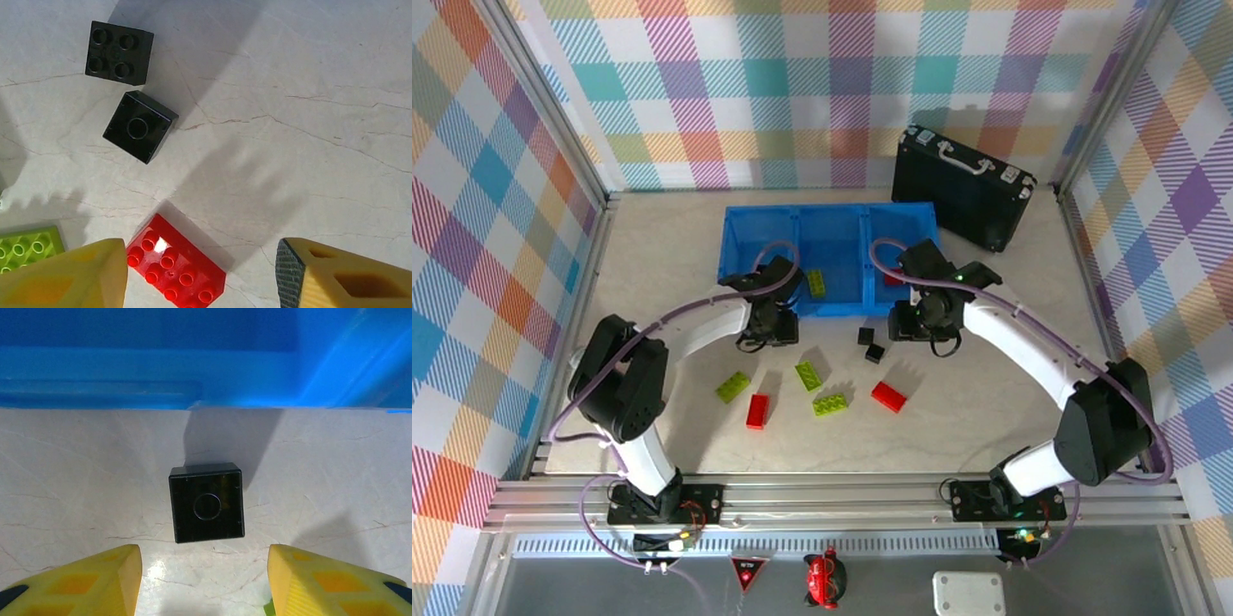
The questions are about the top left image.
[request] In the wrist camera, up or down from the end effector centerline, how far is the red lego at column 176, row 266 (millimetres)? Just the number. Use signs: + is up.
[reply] -98
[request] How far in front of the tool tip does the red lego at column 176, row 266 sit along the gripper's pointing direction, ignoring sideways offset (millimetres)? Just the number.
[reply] 84
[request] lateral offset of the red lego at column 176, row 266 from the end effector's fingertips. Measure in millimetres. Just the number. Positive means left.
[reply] 15
